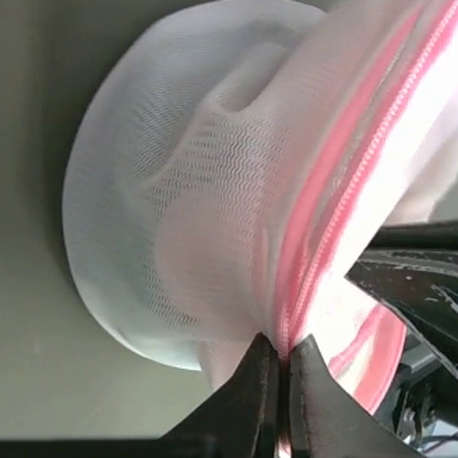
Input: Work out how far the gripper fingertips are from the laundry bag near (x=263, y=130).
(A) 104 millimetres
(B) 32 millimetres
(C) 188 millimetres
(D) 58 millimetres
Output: D
